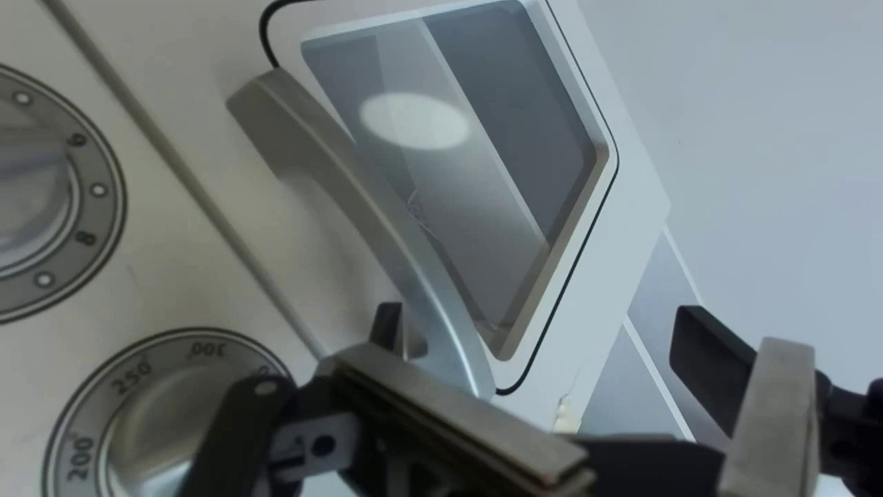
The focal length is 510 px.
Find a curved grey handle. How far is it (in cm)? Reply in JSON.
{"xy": [301, 142], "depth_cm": 14.1}
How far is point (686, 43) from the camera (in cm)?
36.7
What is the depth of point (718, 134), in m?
0.388
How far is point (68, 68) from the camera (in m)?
0.123
